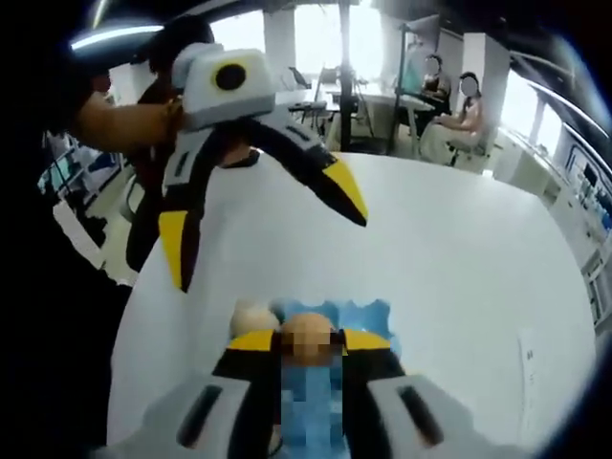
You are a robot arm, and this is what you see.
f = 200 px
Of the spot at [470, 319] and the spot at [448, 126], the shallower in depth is the spot at [470, 319].
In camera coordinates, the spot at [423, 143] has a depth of 1594 millimetres.
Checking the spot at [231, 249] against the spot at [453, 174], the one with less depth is the spot at [231, 249].
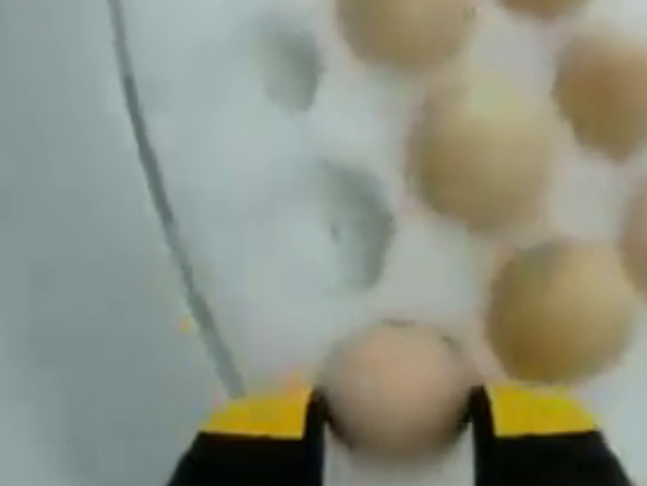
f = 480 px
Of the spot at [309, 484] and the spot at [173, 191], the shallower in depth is the spot at [309, 484].
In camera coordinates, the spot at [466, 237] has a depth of 126 millimetres.
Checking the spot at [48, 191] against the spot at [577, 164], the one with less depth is the spot at [577, 164].
